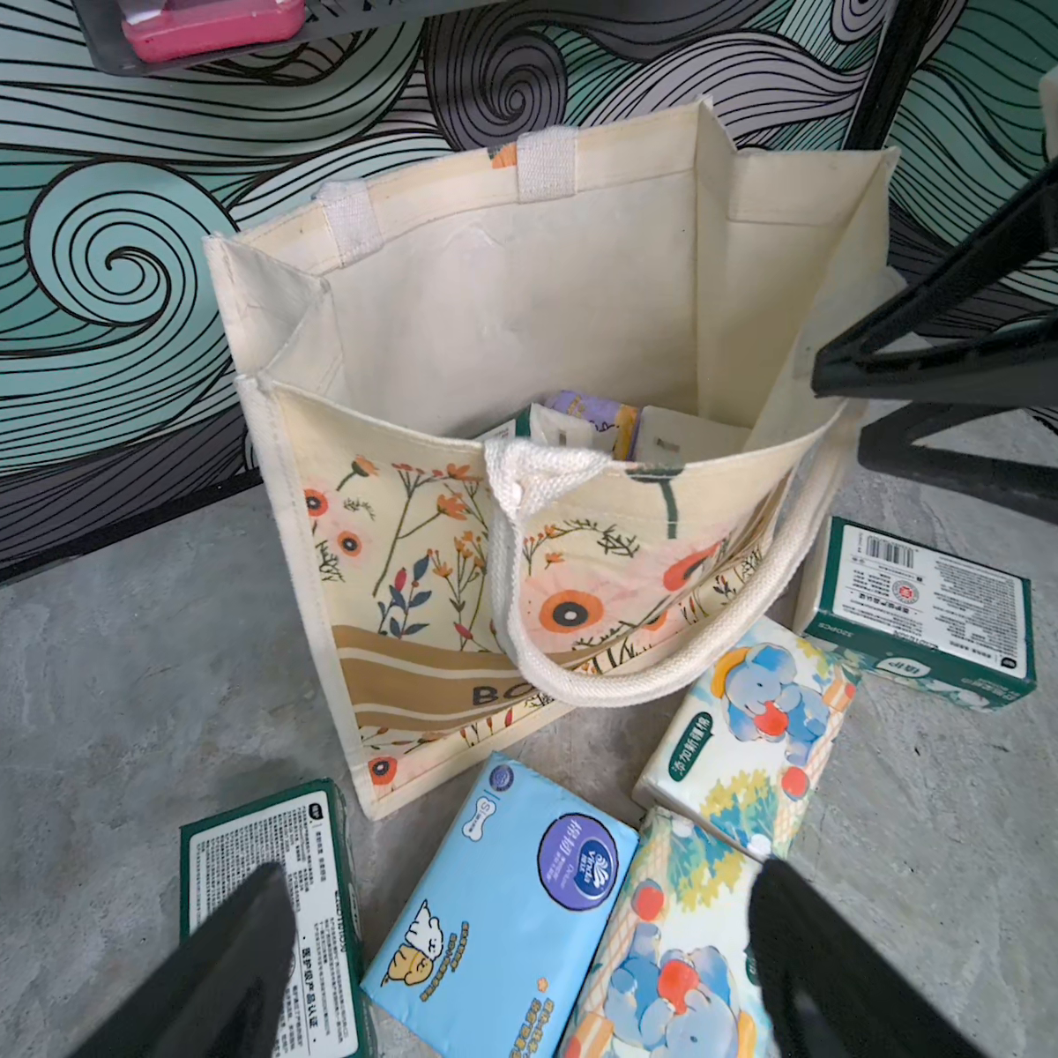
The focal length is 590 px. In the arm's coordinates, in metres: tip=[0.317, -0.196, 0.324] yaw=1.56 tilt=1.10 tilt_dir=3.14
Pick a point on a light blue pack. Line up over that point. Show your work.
Light blue pack: at (501, 915)
Where the gripper would land: (527, 964)
Error right in the picture ≈ -0.013 m
Error up in the picture ≈ 0.020 m
Picture right, in the arm's axes = (cos(yaw), sin(yaw)) = (cos(1.56), sin(1.56)) = (0.011, 1.000)
Picture up, in the arm's axes = (-sin(yaw), cos(yaw)) = (-1.000, 0.011)
Move = error right × picture right + error up × picture up = -0.013 × (0.011, 1.000) + 0.020 × (-1.000, 0.011) = (-0.020, -0.013) m
Target = tip + move = (0.317, -0.196) + (-0.020, -0.013) = (0.297, -0.209) m
Length of the move = √((-0.020)² + (-0.013)²) = 0.024 m
Lined up to begin with (within 0.02 m)? 0.024 ≥ 0.02, so no
